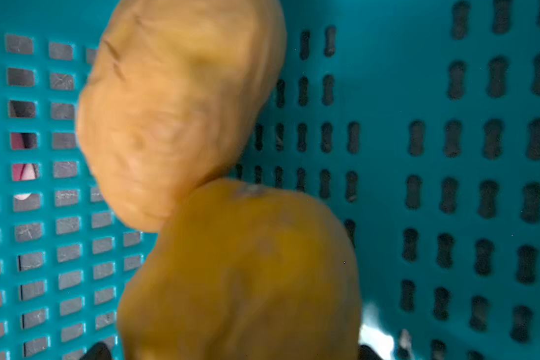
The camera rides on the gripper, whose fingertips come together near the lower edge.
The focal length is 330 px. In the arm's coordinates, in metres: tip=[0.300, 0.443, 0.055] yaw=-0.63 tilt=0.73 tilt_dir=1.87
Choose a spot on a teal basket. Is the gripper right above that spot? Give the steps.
Teal basket: pixel (496, 106)
Where the gripper would land: (237, 358)
Gap right in the picture ≈ 0.058 m
Gap up in the picture ≈ 0.066 m
Picture right, in the arm's axes = (cos(yaw), sin(yaw)) = (cos(-0.63), sin(-0.63)) = (0.808, -0.589)
Picture up, in the arm's axes = (-sin(yaw), cos(yaw)) = (0.589, 0.808)
Move = gap right · picture right + gap up · picture up = 0.058 · (0.808, -0.589) + 0.066 · (0.589, 0.808) = (0.086, 0.019) m
Target = tip + move = (0.300, 0.443) + (0.086, 0.019) = (0.386, 0.462) m
Distance to move = √(0.086² + 0.019²) = 0.088 m
Lined up (within 0.02 m)? 0.088 ≥ 0.02, so no
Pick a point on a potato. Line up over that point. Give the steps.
Potato: pixel (191, 49)
Where the gripper would land: (237, 358)
Gap right in the picture ≈ -0.006 m
Gap up in the picture ≈ 0.079 m
Picture right, in the arm's axes = (cos(yaw), sin(yaw)) = (cos(-0.63), sin(-0.63)) = (0.808, -0.589)
Picture up, in the arm's axes = (-sin(yaw), cos(yaw)) = (0.589, 0.808)
Move = gap right · picture right + gap up · picture up = -0.006 · (0.808, -0.589) + 0.079 · (0.589, 0.808) = (0.042, 0.067) m
Target = tip + move = (0.300, 0.443) + (0.042, 0.067) = (0.342, 0.510) m
Distance to move = √(0.042² + 0.067²) = 0.079 m
Lined up before moving (within 0.02 m)? 0.079 ≥ 0.02, so no
